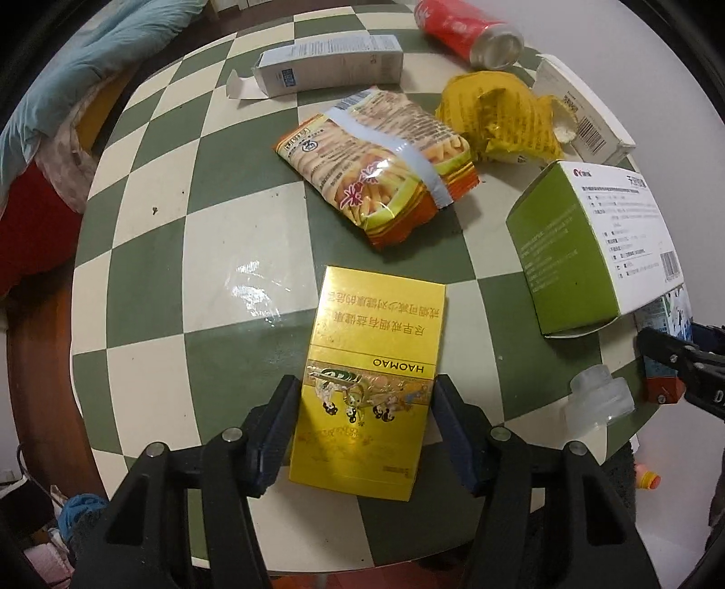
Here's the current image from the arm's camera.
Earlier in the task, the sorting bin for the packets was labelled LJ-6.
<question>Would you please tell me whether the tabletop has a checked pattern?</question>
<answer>Yes, it does.</answer>
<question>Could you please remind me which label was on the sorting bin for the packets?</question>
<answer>LJ-6</answer>
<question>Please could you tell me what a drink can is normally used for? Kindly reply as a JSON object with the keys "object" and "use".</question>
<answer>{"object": "drink can", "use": "holding a beverage for drinking"}</answer>
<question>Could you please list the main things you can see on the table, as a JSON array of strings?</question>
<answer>["yellow box", "orange and yellow snack packet", "crumpled yellow wrapper", "red can", "green and white box", "white boxes", "translucent plastic item"]</answer>
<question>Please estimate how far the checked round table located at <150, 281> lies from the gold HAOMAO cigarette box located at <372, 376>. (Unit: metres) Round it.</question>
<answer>about 0.17 metres</answer>
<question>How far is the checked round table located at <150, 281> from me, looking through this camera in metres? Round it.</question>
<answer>about 0.16 metres</answer>
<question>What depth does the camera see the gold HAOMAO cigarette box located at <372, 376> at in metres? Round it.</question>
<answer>about 0.12 metres</answer>
